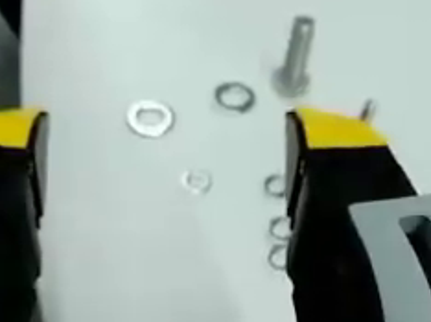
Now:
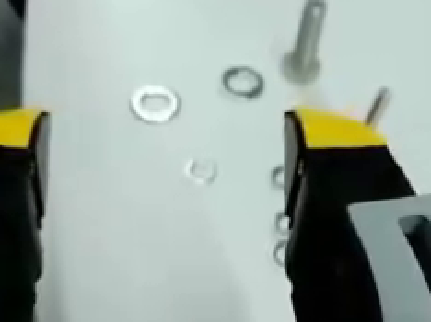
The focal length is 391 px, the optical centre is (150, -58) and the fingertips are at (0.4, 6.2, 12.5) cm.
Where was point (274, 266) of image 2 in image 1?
[269, 271]
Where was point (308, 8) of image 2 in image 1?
[297, 25]
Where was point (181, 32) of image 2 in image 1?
[173, 48]
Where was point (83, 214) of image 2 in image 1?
[81, 221]
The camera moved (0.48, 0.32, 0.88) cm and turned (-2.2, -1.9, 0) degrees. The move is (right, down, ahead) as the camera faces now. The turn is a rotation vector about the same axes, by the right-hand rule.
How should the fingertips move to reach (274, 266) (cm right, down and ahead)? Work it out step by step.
In image 1: (269, 271)
Lens distortion: too large to triangulate
Estimated depth ≈ 14.2 cm
Right of the camera ≈ 6.4 cm
Down from the camera ≈ 16.8 cm
From the fingertips = (right, down, depth) - fingertips = (6.4, 16.8, 14.2) - (0.4, 6.2, 12.5) = (6.0, 10.6, 1.7) cm
Would closing now pinch that exact spot? no
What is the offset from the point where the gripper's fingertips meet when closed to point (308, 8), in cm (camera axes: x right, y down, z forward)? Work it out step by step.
In image 1: (297, 25)
Lens distortion: too large to triangulate
Estimated depth ≈ 25.9 cm
Right of the camera ≈ 11.2 cm
Down from the camera ≈ 4.7 cm
From the fingertips = (right, down, depth) - fingertips = (11.2, 4.7, 25.9) - (0.4, 6.2, 12.5) = (10.8, -1.5, 13.4) cm
Would closing now pinch that exact spot? no
